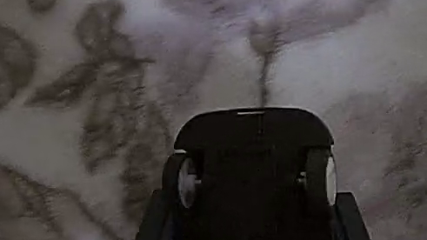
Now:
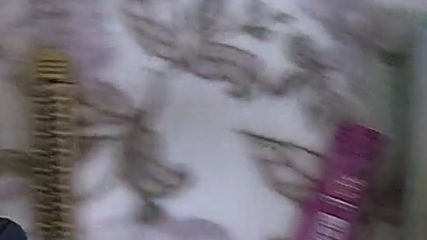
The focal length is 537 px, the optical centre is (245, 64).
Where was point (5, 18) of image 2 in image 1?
hidden
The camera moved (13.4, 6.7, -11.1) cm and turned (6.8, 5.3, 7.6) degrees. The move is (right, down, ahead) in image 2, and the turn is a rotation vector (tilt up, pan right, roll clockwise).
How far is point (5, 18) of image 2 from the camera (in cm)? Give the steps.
In image 1: hidden, so can't triangulate
Estimated depth: about 23.7 cm
